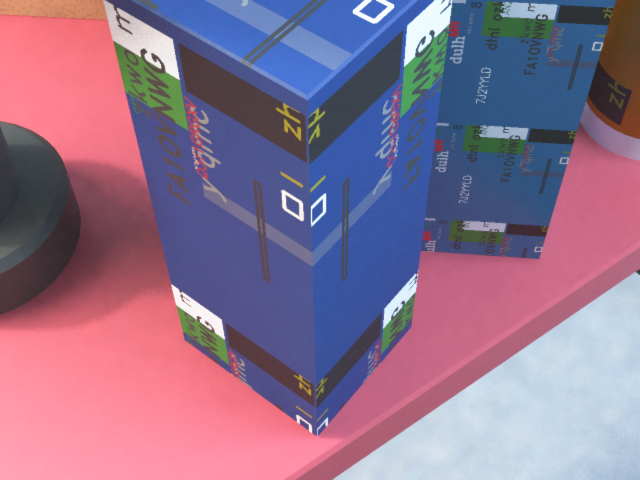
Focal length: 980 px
Operator: How far is the spot at pixel (145, 202) from where the picture was taken?
Robot: 0.478 meters
Operator: Find the depth of the spot at pixel (539, 103).
Robot: 0.374 meters
Operator: Depth-wise, which is further back, the spot at pixel (277, 311) or the spot at pixel (348, 5)?
Robot: The spot at pixel (277, 311)
Operator: how far is the spot at pixel (277, 311) from the spot at pixel (542, 223) in real life
Robot: 0.148 meters
